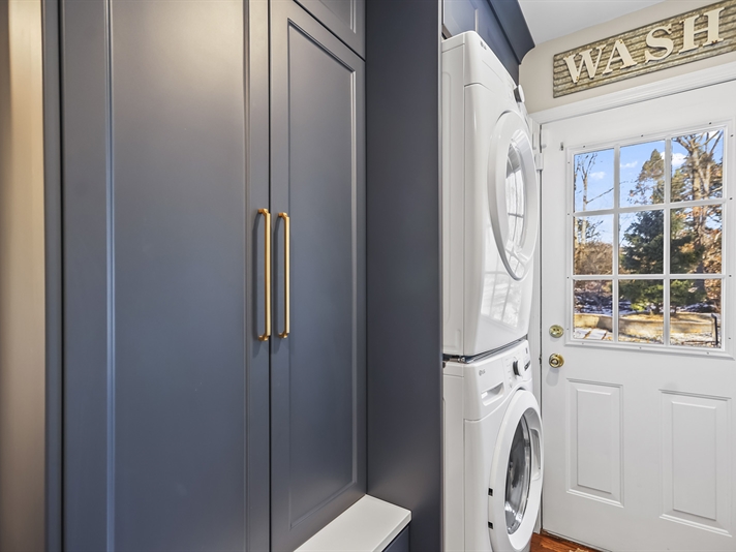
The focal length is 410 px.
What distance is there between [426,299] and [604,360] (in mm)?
1216

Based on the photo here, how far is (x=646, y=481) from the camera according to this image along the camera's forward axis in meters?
1.76

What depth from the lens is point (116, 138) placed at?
664 millimetres

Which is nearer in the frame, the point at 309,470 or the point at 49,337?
the point at 49,337

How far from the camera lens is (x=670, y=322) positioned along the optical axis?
1.72 m

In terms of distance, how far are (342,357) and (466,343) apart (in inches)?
13.8

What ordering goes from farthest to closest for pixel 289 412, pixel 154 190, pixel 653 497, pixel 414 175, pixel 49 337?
pixel 653 497, pixel 414 175, pixel 289 412, pixel 154 190, pixel 49 337

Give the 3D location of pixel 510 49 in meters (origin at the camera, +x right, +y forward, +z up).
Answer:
(0.68, 1.91, 1.08)

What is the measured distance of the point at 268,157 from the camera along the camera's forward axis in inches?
36.3

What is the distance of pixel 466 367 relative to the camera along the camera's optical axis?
1121 mm

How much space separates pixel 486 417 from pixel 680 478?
4.00 ft

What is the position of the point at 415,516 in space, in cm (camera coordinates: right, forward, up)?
(14, 118, -70)

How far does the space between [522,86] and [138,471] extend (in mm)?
2262

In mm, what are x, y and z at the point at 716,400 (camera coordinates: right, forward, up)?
(1433, 1628, -511)

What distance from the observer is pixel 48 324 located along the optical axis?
0.58 metres

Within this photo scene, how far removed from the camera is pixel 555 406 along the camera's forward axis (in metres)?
1.97

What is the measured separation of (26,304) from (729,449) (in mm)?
2284

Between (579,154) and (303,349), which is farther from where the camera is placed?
(579,154)

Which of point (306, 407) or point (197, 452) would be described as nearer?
point (197, 452)

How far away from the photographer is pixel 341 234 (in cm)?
115

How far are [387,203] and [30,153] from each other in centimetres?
84

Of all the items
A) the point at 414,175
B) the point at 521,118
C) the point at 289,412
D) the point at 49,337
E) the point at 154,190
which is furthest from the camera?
the point at 521,118

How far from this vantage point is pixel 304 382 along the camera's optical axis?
102cm
